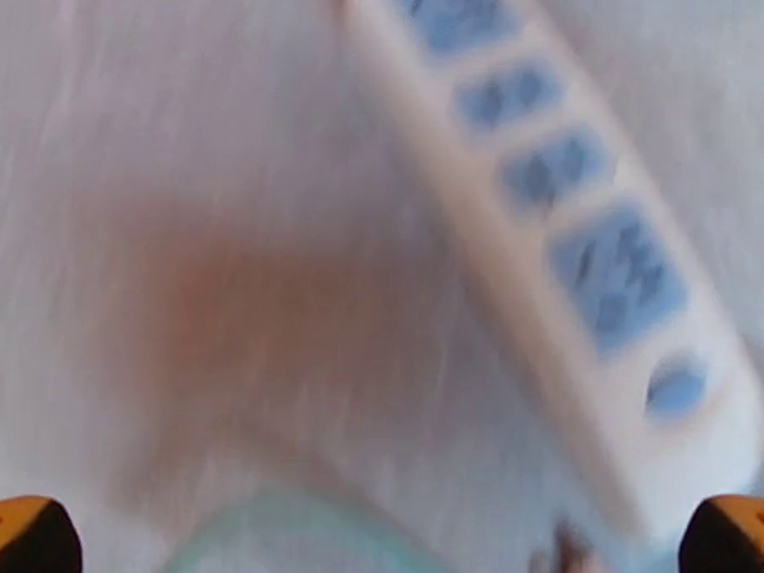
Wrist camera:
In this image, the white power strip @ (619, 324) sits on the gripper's right.
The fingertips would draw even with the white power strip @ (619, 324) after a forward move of 8 centimeters.
